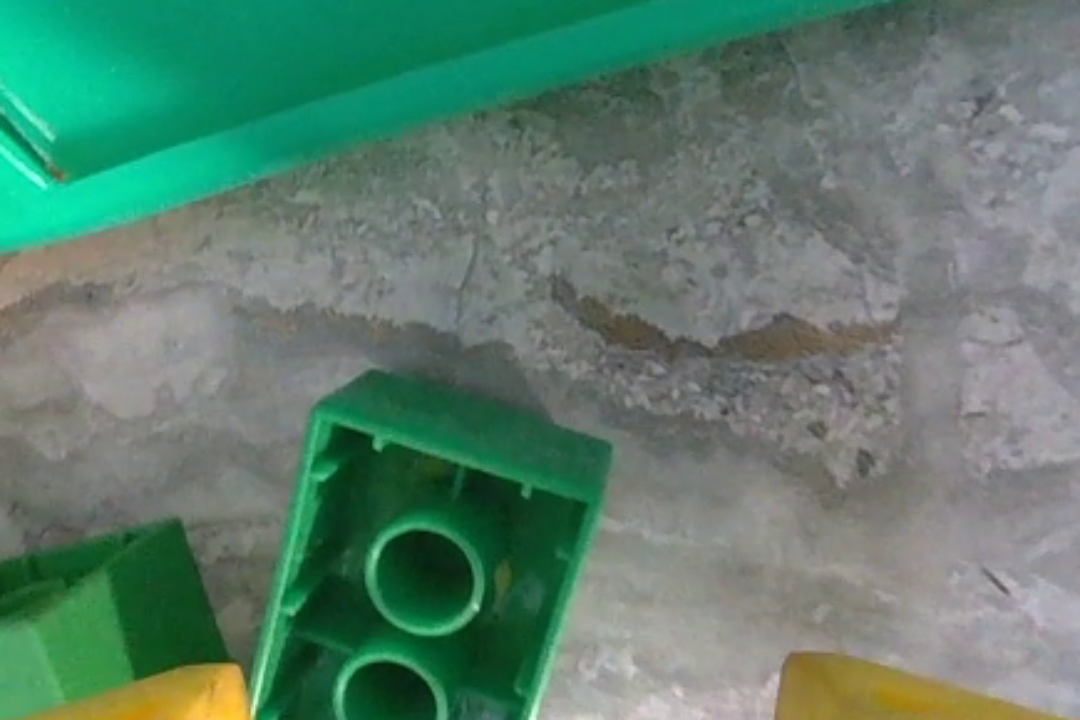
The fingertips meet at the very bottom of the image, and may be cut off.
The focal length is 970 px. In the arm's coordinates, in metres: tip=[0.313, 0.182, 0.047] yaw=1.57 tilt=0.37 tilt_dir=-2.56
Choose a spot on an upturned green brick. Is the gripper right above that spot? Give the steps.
Upturned green brick: at (415, 666)
Going straight down, the gripper lands at: (534, 663)
Error right in the picture ~ -0.013 m
Error up in the picture ~ -0.001 m
Picture right, in the arm's axes = (cos(yaw), sin(yaw)) = (cos(1.57), sin(1.57)) = (0.001, 1.000)
Picture up, in the arm's axes = (-sin(yaw), cos(yaw)) = (-1.000, 0.001)
Move = error right * picture right + error up * picture up = -0.013 * (0.001, 1.000) + (-0.001) * (-1.000, 0.001) = (0.001, -0.013) m
New position = tip + move = (0.313, 0.182) + (0.001, -0.013) = (0.314, 0.169) m
Length of the move = sqrt(0.001**2 + (-0.013)**2) = 0.013 m
Lined up (within 0.02 m)? 0.013 < 0.02, so yes
